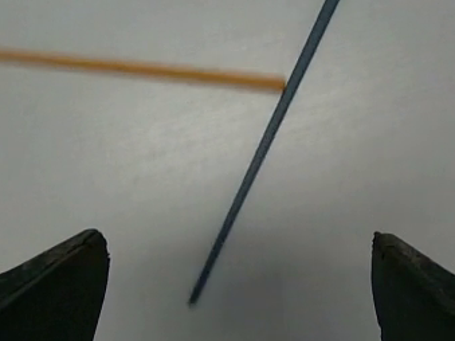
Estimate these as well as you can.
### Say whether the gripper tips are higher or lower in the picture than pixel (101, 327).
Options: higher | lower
higher

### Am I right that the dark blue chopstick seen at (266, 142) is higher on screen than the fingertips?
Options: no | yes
yes

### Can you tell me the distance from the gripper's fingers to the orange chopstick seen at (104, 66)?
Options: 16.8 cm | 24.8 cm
16.8 cm

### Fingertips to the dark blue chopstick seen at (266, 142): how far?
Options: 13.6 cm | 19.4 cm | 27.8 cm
13.6 cm

